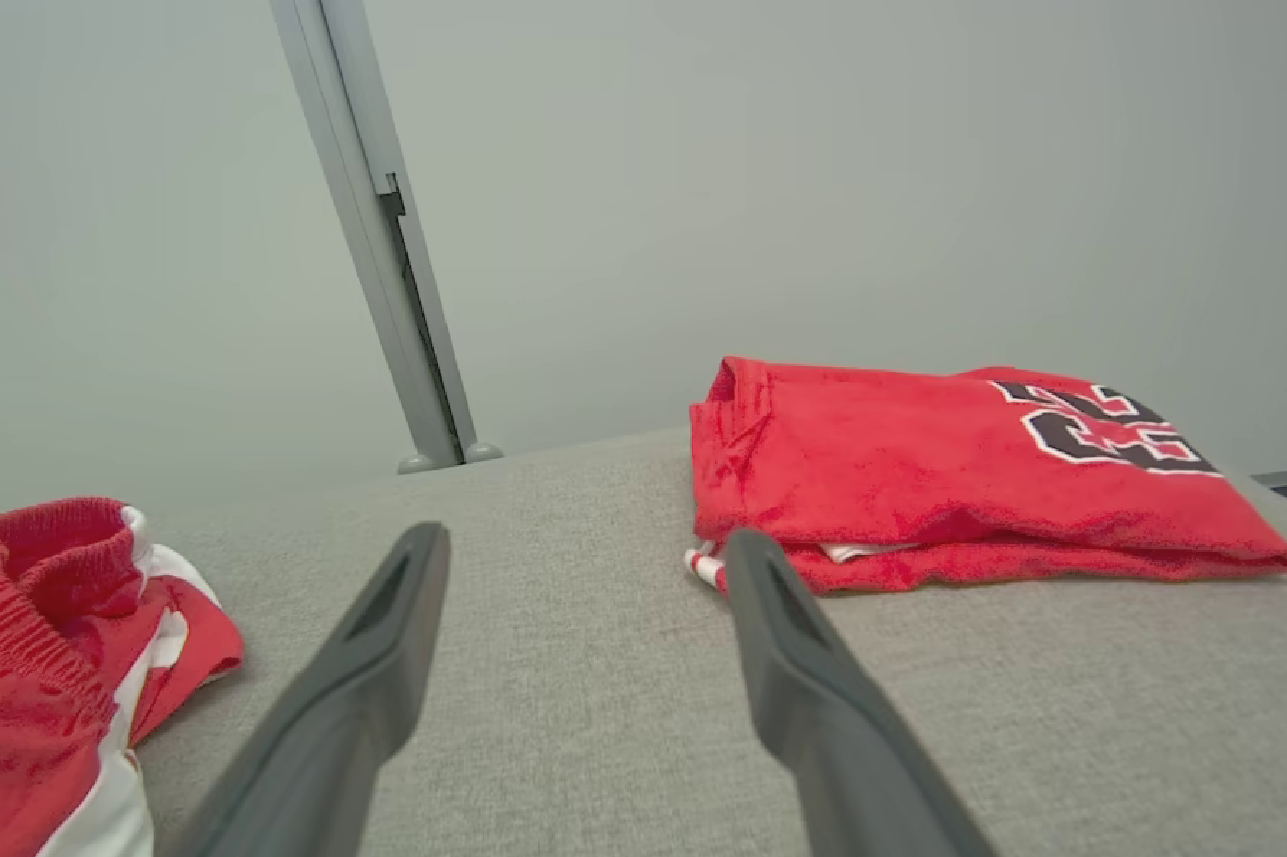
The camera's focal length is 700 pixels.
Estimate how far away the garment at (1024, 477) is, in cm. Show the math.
Actual size ≈ 20.4 cm
Opposite edges: (693, 473), (1226, 481)
Apparent size = √((1226 − 693)² + (481 − 473)²) = 533 px
Distance from the camera = focal length × actual size / apparent size = 700 × 20.4 / 533 = 26.8 cm
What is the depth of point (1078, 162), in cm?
59.1
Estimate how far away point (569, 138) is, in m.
0.576
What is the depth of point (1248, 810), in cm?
17.3
